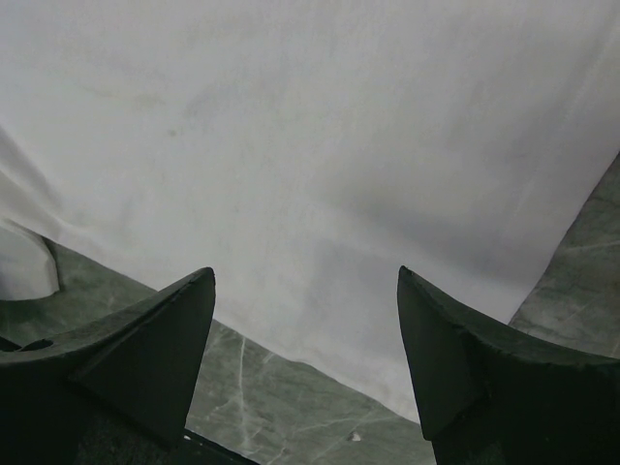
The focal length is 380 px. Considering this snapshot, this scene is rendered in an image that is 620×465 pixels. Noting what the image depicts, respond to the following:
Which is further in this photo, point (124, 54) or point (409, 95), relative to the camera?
point (124, 54)

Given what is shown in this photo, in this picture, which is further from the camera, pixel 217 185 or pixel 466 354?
pixel 217 185

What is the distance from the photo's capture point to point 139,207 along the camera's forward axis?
249 mm

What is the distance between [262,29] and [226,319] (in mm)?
179

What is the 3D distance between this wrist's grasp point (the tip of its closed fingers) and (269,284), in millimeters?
94

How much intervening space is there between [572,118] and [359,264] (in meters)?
0.122

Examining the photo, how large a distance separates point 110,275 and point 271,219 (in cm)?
14.4

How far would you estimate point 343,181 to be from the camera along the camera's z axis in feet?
0.662

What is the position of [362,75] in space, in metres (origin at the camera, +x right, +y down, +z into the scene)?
(0.021, -0.074, 0.181)

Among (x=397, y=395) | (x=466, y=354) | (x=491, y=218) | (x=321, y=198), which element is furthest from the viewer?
(x=397, y=395)

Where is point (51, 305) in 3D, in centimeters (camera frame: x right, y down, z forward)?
(-22.1, 6.2, 31.3)

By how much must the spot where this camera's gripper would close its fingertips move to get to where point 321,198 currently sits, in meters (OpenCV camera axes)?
(0.007, -0.036, 0.060)

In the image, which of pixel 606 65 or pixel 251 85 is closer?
pixel 606 65

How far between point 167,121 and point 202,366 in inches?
6.95

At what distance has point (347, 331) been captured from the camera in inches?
9.18

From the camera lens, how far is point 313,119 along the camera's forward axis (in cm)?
19.5

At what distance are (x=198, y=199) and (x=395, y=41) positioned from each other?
0.464 feet

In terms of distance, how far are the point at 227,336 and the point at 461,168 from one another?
0.616ft

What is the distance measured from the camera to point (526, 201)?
0.179 m

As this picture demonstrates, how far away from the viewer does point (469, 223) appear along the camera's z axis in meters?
0.190

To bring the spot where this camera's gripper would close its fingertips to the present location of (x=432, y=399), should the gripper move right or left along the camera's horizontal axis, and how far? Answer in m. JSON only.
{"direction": "right", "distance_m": 0.036}

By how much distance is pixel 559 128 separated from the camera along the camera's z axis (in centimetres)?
16.5

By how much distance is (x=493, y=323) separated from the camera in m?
0.090

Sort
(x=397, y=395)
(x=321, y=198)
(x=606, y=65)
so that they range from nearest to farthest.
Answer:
(x=606, y=65) < (x=321, y=198) < (x=397, y=395)

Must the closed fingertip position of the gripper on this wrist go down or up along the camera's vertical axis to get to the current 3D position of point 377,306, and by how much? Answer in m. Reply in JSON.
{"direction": "down", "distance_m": 0.026}

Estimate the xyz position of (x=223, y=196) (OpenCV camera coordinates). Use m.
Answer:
(-0.056, -0.020, 0.227)

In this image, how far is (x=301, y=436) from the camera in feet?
0.910
